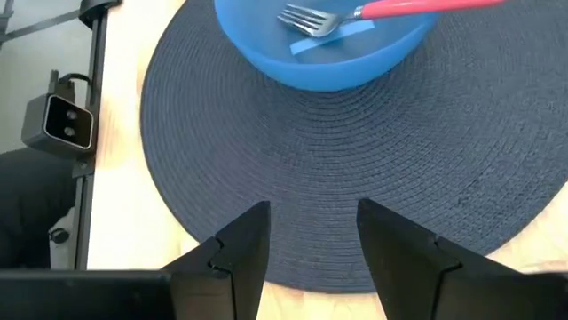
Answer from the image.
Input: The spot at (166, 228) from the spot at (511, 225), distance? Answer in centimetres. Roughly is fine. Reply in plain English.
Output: A string stretched from the spot at (166, 228) to the spot at (511, 225) would measure 25 centimetres.
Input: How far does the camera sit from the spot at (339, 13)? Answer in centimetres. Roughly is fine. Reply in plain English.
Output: Seen from the camera, the spot at (339, 13) lies at a depth of 27 centimetres.
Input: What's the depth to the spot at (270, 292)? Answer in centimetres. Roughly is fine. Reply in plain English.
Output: In this image, the depth of the spot at (270, 292) is roughly 21 centimetres.
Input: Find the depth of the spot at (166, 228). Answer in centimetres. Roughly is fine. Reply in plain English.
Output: From the lens, the spot at (166, 228) is about 24 centimetres away.
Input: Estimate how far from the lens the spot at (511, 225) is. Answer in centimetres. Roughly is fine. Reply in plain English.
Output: Relative to the camera, the spot at (511, 225) sits at a depth of 18 centimetres.
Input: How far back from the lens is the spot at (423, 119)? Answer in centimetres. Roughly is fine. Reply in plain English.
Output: The spot at (423, 119) is at a depth of 22 centimetres.
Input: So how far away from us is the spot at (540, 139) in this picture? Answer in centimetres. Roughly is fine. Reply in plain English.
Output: Looking through the camera, the spot at (540, 139) is about 20 centimetres away.
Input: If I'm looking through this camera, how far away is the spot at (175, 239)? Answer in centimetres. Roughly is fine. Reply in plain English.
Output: The distance between the lens and the spot at (175, 239) is 24 centimetres.
